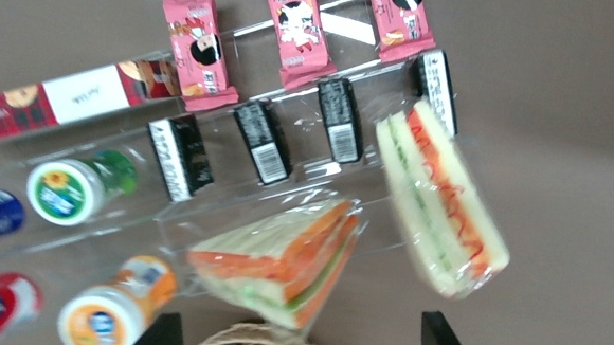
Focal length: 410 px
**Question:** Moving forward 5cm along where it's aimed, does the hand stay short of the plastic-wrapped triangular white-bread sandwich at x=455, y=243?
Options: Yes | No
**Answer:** Yes

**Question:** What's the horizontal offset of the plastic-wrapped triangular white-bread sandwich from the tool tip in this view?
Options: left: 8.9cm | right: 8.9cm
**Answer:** right: 8.9cm

